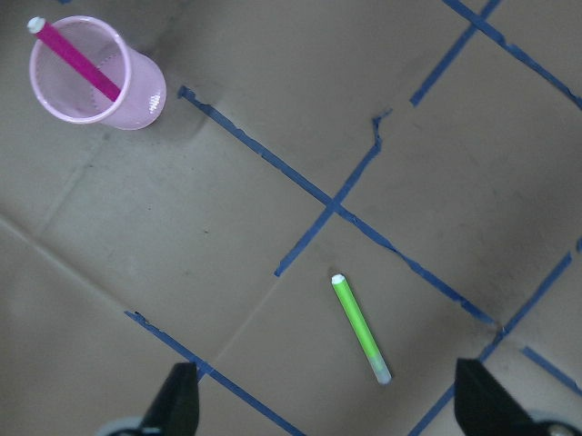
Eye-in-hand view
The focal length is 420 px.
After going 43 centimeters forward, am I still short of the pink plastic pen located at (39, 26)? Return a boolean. False
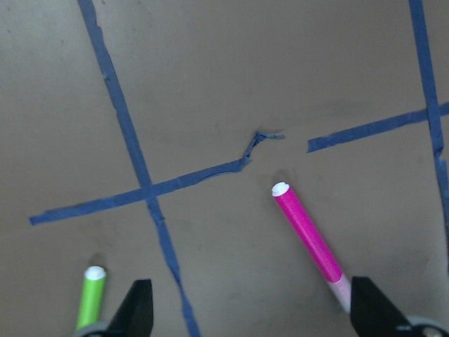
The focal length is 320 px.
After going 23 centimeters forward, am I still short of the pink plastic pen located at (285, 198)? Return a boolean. False
